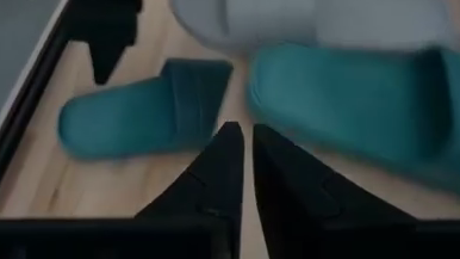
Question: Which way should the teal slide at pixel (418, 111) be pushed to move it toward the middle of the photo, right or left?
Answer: Left.

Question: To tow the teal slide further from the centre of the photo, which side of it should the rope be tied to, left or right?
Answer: Right.

